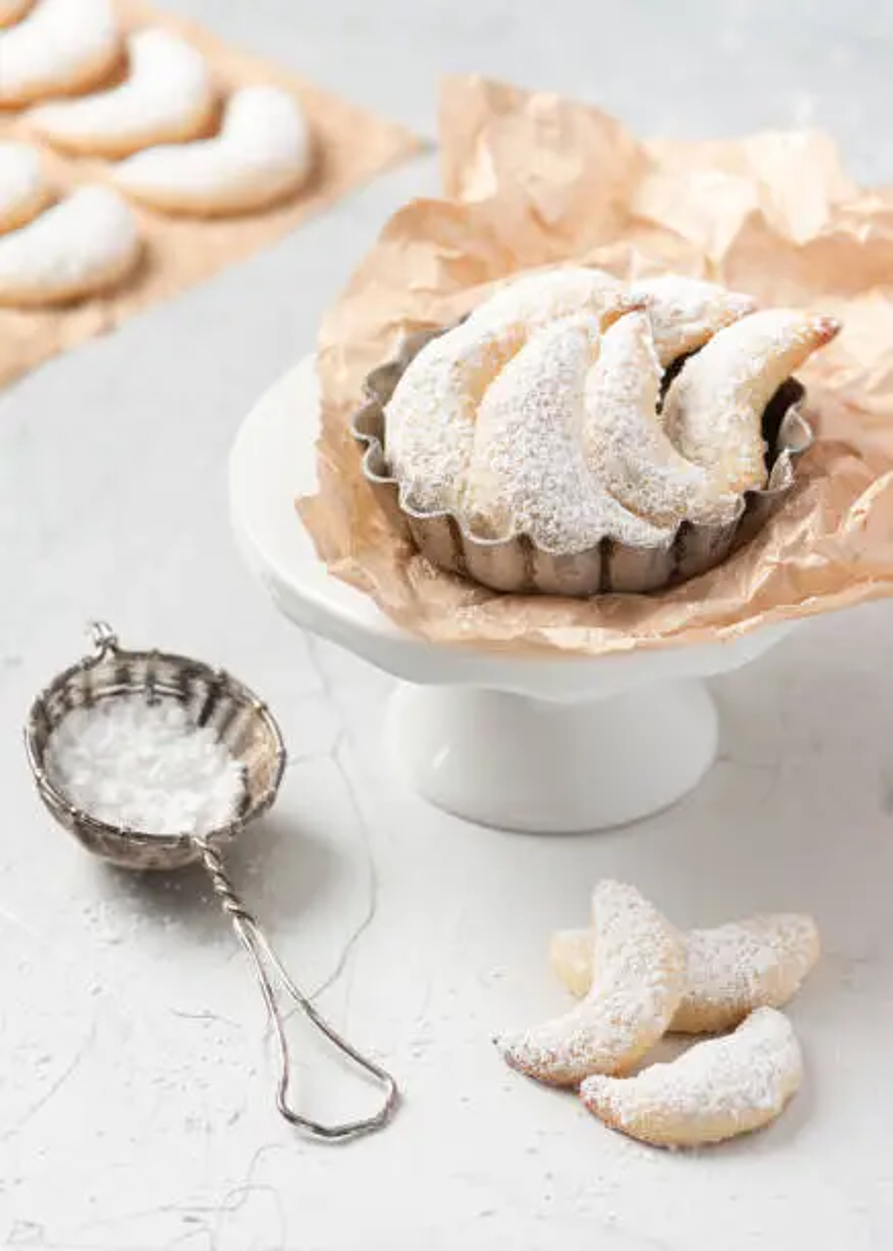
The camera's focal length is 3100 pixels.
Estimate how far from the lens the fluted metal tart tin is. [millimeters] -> ~741mm
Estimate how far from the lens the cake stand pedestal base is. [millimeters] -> ~795mm
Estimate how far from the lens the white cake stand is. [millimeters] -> ~796mm
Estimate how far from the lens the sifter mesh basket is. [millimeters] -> ~802mm
